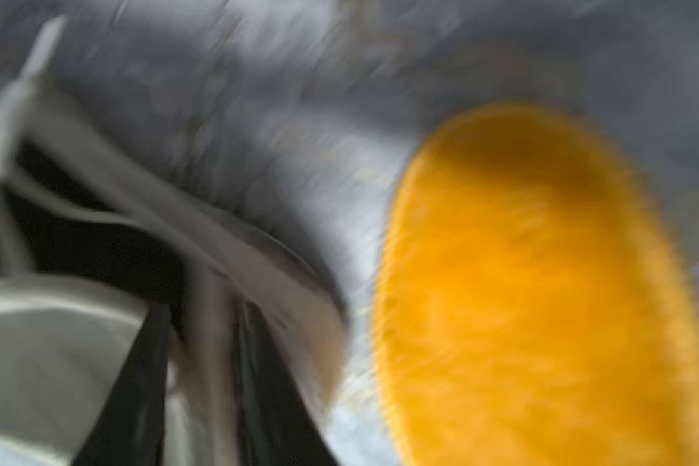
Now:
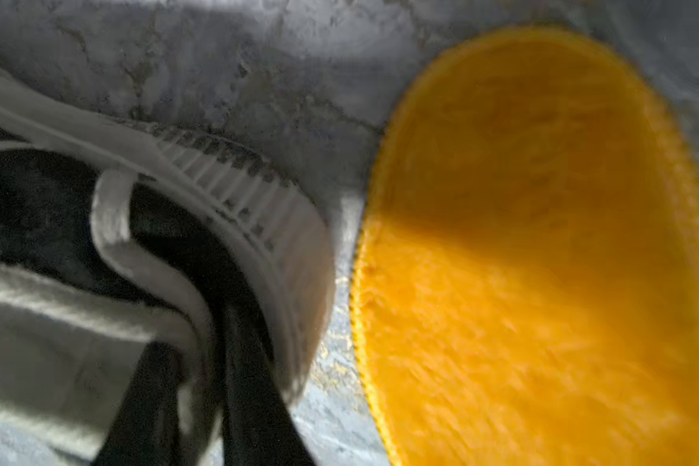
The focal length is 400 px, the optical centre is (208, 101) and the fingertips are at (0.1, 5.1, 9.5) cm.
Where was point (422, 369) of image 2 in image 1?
[437, 395]
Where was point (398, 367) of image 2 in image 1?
[416, 391]
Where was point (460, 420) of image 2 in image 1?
[472, 443]
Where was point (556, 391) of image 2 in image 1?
[555, 421]
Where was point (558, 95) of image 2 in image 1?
[542, 161]
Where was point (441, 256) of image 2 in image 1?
[449, 293]
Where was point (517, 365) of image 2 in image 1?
[519, 396]
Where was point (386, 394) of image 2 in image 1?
[407, 414]
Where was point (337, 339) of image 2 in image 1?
[363, 364]
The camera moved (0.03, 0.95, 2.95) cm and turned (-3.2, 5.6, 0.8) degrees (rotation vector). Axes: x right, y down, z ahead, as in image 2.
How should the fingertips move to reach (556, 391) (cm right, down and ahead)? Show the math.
Match in image 1: (555, 421)
Lens distortion: small
With the camera's turn undone = (555, 421) rotated by (3.2, -5.6, -0.8) degrees = (484, 361)
Parallax in x = 484 - 556 = -72 px
Pixels from centre = 484 - 208 = 276 px
Depth = (focal length * move right - pixels from centre * move ahead) / parallax = (400 * 0.03 - 276 * 2.95) / (-72) = (12 - 814.2) / (-72) = -802.2 / (-72) = 11.1 cm
Right of the camera ≈ 9.7 cm
Down from the camera ≈ 7.5 cm
From the fingertips = (right, down, depth) - fingertips = (9.7, 7.5, 11.1) - (0.1, 5.1, 9.5) = (9.6, 2.4, 1.6) cm
Between the fingers? no
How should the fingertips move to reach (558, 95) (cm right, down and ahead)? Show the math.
Match in image 1: (542, 161)
Lens distortion: small
With the camera's turn undone = (542, 161) rotated by (3.2, -5.6, -0.8) degrees = (479, 131)
Parallax in x = 479 - 558 = -79 px
Pixels from centre = 479 - 208 = 271 px
Depth = (focal length * move right - pixels from centre * move ahead) / parallax = (400 * 0.03 - 271 * 2.95) / (-79) = (12 - 799.45) / (-79) = -787.45 / (-79) = 10.0 cm
Right of the camera = (x - centre x) * depth / focal length = (558 - 208) * 10.0 / 400 = 8.8 cm
Down from the camera = (y - centre y) * depth / focal length = (95 - 101) * 10.0 / 400 = -0.1 cm
From the fingertips = (right, down, depth) - fingertips = (8.8, -0.1, 10.0) - (0.1, 5.1, 9.5) = (8.7, -5.2, 0.5) cm
Between the fingers? no
